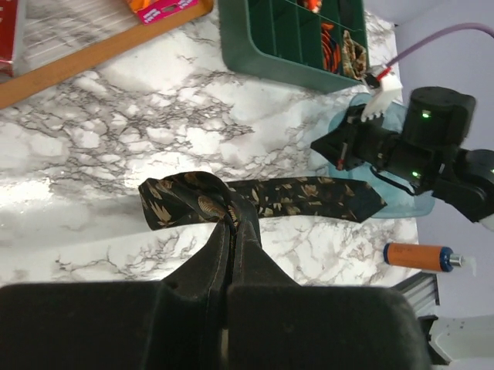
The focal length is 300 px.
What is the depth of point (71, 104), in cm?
35.5
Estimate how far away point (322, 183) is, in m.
0.549
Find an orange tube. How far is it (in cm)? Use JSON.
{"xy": [417, 255], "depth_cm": 67.4}
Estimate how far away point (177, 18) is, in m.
0.420
